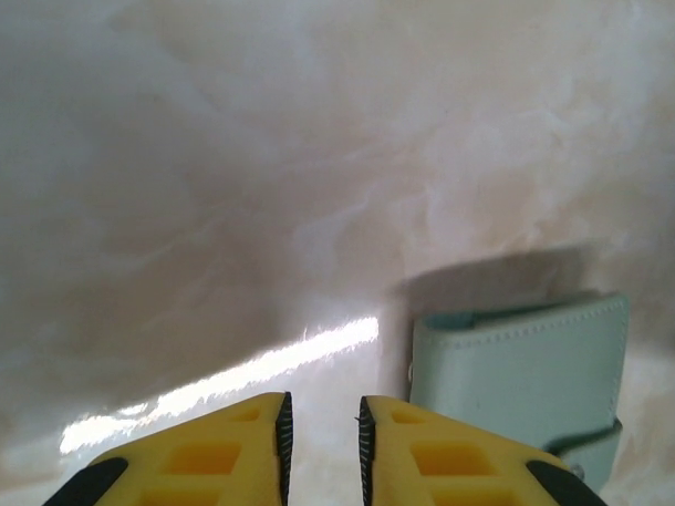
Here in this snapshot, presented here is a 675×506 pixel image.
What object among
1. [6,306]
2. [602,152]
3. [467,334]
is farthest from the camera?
[602,152]

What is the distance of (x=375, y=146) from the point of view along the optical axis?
4.20 inches

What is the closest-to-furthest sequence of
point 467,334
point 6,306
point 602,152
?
point 6,306 → point 467,334 → point 602,152

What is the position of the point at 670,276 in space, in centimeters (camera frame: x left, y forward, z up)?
(-12.7, 16.9, -0.9)

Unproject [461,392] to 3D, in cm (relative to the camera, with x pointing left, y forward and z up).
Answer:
(-3.3, 11.6, -3.7)

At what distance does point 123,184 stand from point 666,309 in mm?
197

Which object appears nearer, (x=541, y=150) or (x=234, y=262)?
(x=234, y=262)

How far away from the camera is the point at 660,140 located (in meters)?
0.148

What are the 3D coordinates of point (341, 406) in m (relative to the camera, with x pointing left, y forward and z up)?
(-0.001, 0.122, -0.043)

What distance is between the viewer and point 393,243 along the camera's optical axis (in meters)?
0.115

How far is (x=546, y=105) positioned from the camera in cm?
12.5

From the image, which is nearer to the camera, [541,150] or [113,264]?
[113,264]

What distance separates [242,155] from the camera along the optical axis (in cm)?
9.5

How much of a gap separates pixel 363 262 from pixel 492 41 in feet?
0.216

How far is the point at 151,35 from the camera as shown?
0.082m

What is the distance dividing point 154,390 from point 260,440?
0.043 m

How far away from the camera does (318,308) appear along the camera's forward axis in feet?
0.364

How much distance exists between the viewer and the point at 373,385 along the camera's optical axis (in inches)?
4.90

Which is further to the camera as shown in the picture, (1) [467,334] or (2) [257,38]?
(1) [467,334]

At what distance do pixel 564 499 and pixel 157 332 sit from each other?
0.268 ft

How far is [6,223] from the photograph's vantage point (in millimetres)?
80

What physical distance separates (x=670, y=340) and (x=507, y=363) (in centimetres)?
10.8

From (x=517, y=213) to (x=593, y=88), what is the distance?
0.142 ft
